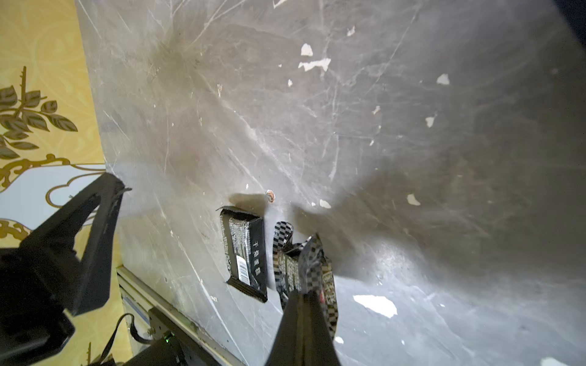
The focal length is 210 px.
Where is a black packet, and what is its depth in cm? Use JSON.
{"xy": [243, 229], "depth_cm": 16.9}
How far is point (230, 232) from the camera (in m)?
0.181
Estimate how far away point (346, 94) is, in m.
0.125
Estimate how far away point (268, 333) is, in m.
0.068
